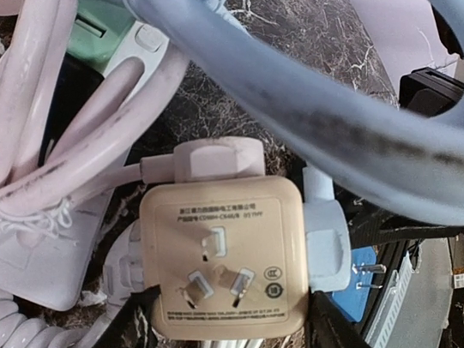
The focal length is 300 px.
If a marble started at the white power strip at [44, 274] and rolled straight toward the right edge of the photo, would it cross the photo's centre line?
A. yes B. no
A
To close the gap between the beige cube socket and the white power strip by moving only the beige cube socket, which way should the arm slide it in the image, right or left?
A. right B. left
B
